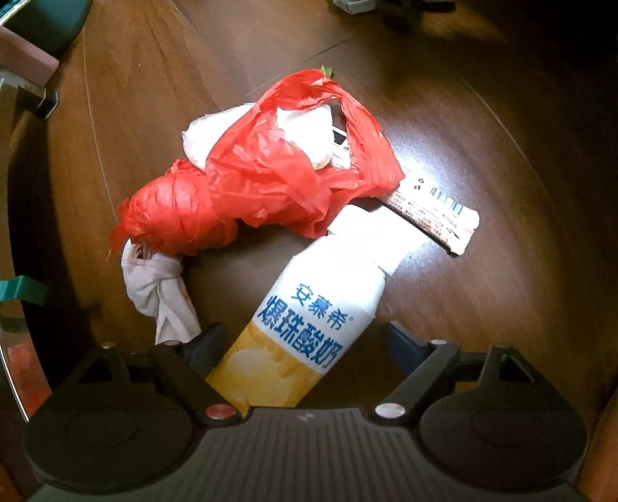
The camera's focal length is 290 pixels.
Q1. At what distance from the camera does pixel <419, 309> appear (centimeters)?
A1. 15.4 centimeters

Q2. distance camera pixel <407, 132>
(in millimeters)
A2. 159 millimeters

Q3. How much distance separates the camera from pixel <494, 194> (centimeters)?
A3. 14.7 centimeters

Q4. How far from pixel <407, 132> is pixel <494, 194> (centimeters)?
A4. 6.6 centimeters

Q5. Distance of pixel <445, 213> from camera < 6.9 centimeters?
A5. nope

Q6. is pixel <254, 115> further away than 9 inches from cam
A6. nope

